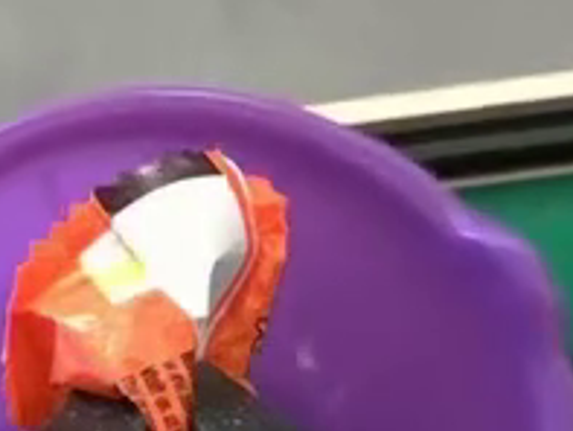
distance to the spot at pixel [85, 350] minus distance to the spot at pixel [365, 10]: -1379 mm
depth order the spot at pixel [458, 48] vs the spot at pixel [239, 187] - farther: the spot at pixel [458, 48]
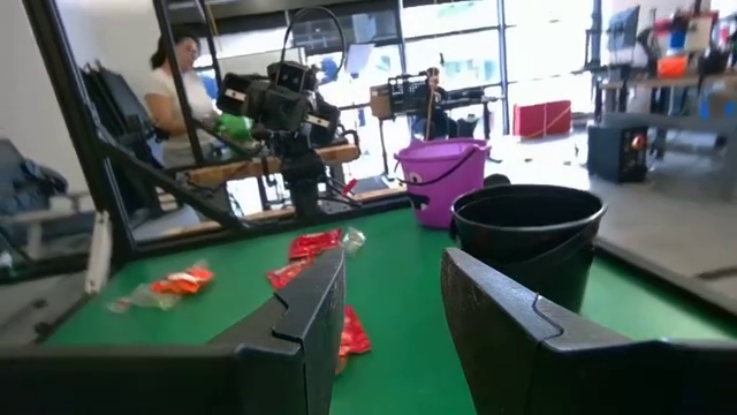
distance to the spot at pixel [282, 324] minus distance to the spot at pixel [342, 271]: -33 mm
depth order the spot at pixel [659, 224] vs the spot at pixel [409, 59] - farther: the spot at pixel [409, 59]
